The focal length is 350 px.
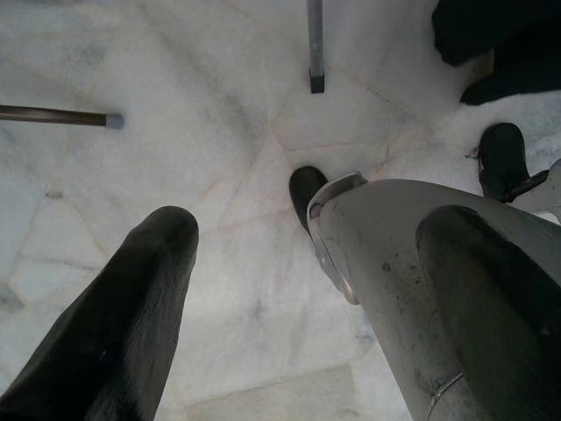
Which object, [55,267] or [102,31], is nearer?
[102,31]

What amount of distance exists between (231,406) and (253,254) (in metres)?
0.312

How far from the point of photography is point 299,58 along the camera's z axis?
1.815 ft

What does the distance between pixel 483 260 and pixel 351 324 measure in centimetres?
60.8

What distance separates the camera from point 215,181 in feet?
1.953

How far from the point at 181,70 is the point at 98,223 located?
0.302 m

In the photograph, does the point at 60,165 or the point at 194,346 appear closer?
the point at 60,165

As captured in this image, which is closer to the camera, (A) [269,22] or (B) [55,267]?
(A) [269,22]

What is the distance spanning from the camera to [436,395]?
0.106m

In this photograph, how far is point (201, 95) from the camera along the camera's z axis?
1.861ft

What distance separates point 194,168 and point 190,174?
0.036 feet

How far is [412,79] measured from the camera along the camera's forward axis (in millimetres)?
560

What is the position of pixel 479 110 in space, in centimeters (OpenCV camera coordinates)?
(32.2, -17.4, 56.9)

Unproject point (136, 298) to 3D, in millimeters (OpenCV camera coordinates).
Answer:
(-26, 15, 62)

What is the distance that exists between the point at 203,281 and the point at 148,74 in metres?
0.366

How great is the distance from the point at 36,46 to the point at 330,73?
47.7 cm

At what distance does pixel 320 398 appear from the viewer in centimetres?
67.4

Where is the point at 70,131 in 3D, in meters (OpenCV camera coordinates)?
(-0.358, -0.143, 0.581)

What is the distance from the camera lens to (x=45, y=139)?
23.02 inches

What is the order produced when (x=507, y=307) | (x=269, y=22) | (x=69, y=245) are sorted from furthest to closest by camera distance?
(x=69, y=245)
(x=269, y=22)
(x=507, y=307)

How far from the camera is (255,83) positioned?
22.14 inches

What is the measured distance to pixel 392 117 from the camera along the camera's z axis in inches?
22.51

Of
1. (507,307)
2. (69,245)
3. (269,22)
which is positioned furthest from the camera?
(69,245)
